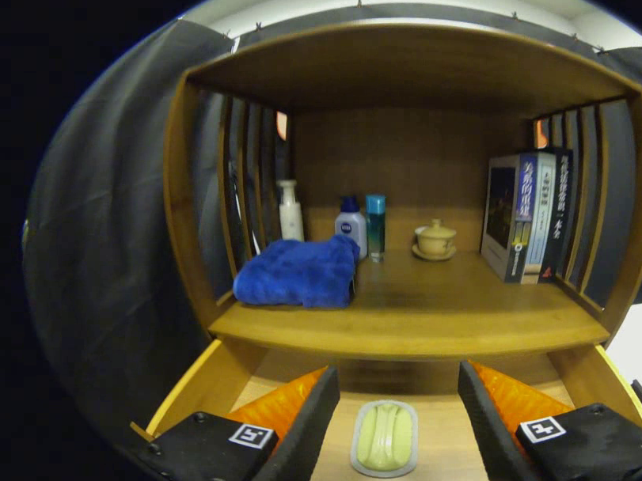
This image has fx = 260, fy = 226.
**What depth does the camera see the slim teal bottle at (375, 225) at?
(A) 232 millimeters
(B) 115 millimeters
(C) 57 millimeters
(D) 467 millimeters**
D

**The white pump bottle at (291, 211) vs the light oval tray at (384, 437), which is nearer the lens?
(A) the white pump bottle
(B) the light oval tray**
B

**How far away from the viewer does the spot at (375, 198) sit?
(A) 861 millimeters
(B) 449 millimeters
(C) 1650 millimeters
(D) 234 millimeters**
B

**How much distance separates the camera from the folded blue towel at (298, 271)?
(A) 336 millimeters
(B) 168 millimeters
(C) 673 millimeters**
A

**camera to the saucer at (434, 258) distance pls
(A) 444 millimeters
(B) 670 millimeters**
A

